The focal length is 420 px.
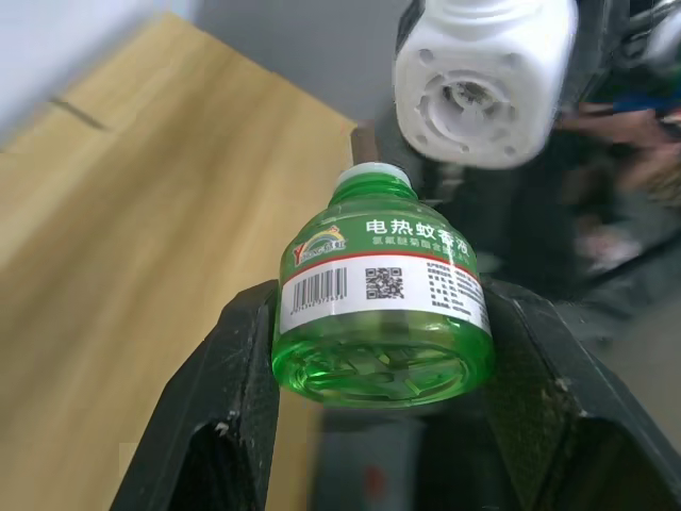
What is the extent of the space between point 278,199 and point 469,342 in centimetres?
38.4

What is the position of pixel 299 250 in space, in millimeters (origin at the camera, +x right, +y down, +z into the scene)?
(-8, -1, 82)

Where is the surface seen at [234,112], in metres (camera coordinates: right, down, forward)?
(-0.123, -0.168, 0.491)

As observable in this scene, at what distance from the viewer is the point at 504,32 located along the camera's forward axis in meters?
0.10

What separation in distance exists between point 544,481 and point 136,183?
1.276 feet

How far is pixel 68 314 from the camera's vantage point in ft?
0.94

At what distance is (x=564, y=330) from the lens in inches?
2.70

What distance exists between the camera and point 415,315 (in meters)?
0.07

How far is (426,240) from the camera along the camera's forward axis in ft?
0.25

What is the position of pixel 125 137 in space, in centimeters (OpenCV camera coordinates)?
(-20.5, -11.2, 39.9)

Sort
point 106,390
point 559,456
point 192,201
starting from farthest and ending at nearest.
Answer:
point 192,201 > point 106,390 > point 559,456

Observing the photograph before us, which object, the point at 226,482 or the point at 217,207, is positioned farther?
the point at 217,207

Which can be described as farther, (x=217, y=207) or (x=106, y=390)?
(x=217, y=207)

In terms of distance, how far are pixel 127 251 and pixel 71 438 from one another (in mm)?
140

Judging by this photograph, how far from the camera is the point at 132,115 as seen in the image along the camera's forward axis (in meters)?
0.42

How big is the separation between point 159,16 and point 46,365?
40.1cm

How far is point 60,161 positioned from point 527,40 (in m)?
0.38

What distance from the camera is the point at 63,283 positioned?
29.5cm

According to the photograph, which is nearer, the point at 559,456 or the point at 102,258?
the point at 559,456

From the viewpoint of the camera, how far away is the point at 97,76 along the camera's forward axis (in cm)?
39.1

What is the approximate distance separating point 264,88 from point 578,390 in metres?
0.56

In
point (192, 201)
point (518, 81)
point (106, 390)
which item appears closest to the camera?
point (518, 81)

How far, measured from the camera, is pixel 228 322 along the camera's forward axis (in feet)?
0.24
